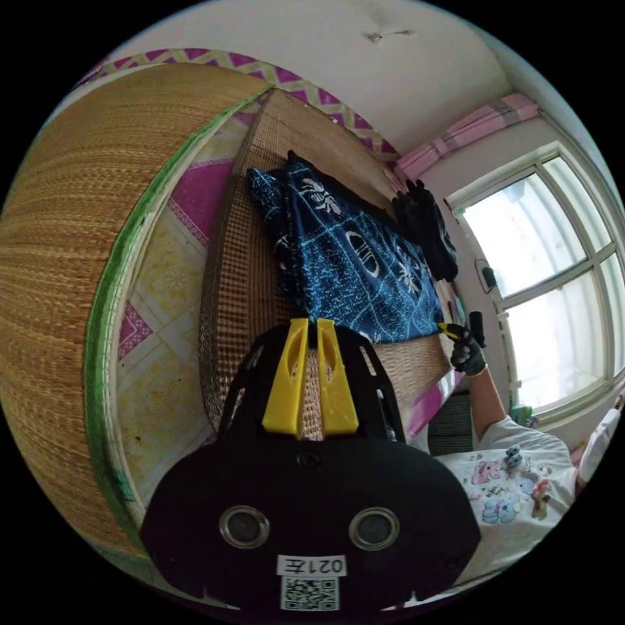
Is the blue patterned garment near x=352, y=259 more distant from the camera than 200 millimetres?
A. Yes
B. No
A. Yes

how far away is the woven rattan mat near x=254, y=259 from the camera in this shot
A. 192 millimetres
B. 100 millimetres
A. 192 millimetres

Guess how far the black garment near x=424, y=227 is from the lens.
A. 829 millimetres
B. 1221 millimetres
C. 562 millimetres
C. 562 millimetres

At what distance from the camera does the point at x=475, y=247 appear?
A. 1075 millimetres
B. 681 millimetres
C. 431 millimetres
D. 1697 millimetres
A. 1075 millimetres

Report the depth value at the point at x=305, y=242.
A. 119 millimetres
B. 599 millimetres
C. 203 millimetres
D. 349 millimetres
C. 203 millimetres

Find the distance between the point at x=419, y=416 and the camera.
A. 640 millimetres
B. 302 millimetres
B. 302 millimetres

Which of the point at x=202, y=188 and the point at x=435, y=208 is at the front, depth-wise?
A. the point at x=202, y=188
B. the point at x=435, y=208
A. the point at x=202, y=188

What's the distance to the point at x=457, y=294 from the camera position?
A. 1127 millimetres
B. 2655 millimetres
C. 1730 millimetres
A. 1127 millimetres

